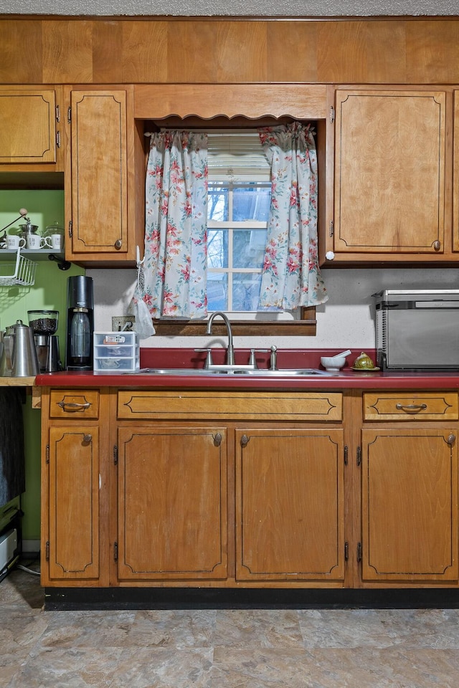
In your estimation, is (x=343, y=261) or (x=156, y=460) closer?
(x=156, y=460)

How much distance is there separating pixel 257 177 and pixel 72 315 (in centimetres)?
126

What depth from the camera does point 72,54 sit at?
90.9 inches

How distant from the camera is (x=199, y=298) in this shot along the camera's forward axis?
261 centimetres

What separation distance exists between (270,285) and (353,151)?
30.3 inches

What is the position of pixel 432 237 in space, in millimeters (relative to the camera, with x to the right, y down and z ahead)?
(960, -503, 2322)

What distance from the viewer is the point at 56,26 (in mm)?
2311

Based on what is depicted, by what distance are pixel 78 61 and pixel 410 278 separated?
1.98 meters

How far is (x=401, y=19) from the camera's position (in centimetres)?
230

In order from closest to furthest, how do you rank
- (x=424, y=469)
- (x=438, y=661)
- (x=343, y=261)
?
(x=438, y=661)
(x=424, y=469)
(x=343, y=261)

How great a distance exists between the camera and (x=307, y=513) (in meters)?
2.00

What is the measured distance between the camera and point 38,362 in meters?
2.22

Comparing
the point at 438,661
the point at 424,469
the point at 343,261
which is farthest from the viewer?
the point at 343,261

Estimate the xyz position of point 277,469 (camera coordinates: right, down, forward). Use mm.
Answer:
(197, 512, 2002)

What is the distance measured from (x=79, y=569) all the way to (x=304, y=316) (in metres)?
1.63

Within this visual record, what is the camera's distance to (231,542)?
2008 millimetres

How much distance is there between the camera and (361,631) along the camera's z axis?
1878 millimetres

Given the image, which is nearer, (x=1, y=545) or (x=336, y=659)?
(x=336, y=659)

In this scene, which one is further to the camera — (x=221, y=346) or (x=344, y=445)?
(x=221, y=346)

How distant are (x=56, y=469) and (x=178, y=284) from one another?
1.10 m

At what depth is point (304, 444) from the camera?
2.00 meters

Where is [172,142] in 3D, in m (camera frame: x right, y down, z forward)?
(-0.30, -1.07, 2.61)

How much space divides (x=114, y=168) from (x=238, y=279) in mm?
880
